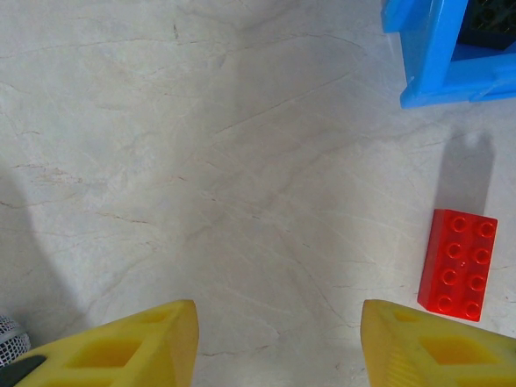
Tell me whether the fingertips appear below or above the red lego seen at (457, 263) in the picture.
below

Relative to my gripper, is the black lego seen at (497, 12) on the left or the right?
right

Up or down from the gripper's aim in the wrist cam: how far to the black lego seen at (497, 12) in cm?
up by 7.8 centimeters

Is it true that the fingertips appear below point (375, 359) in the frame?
no

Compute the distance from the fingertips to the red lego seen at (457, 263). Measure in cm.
roughly 15.8 centimeters

